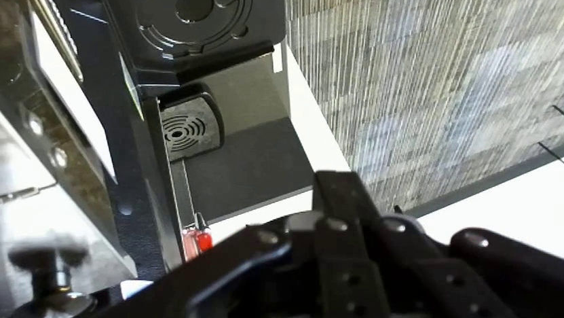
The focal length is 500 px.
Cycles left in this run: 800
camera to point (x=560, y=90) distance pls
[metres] About 3.17 m from the camera.
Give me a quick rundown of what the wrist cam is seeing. The view is tilted, with black gripper parts across the bottom and a dark machine or appliance on the left. A small red item sits near the lower middle, beside the machine. A streaky grey-brown panel fills the upper right, with white surfaces next to it.
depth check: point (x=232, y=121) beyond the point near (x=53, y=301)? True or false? True.
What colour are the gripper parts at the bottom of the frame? Black
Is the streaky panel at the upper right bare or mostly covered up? It's mostly bare.
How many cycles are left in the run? 800 cycles
